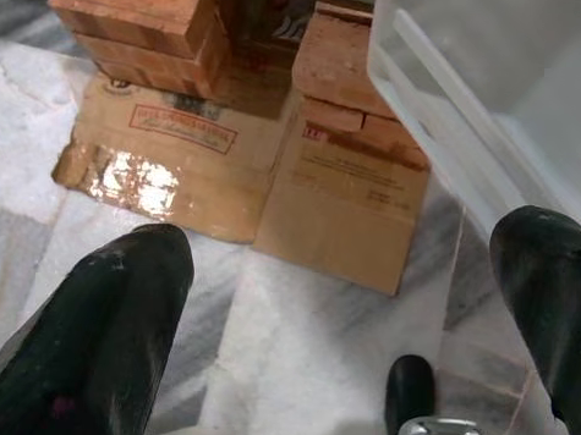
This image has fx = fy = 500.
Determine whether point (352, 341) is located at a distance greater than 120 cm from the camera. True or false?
False
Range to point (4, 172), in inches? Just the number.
32.7
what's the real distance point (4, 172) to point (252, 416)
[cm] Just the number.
55.9
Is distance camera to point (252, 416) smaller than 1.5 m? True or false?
True
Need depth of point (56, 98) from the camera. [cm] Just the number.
85.3
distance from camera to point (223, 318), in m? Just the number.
0.736
